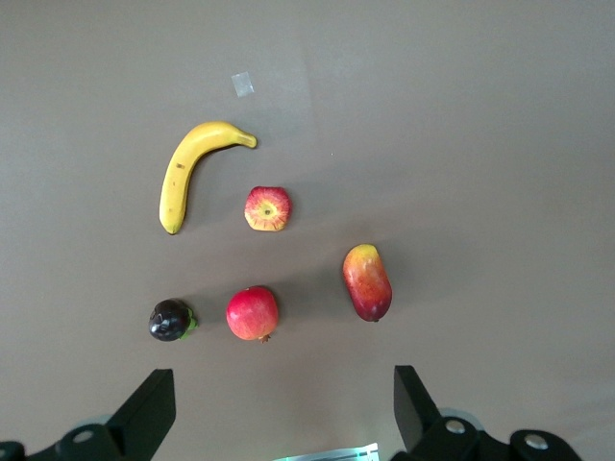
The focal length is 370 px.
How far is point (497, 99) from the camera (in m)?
0.534
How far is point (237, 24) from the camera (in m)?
0.506
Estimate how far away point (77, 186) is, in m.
0.557
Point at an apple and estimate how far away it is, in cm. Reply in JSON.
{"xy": [267, 204], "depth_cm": 51.0}
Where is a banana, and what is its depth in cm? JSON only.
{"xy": [208, 136], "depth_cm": 51.3}
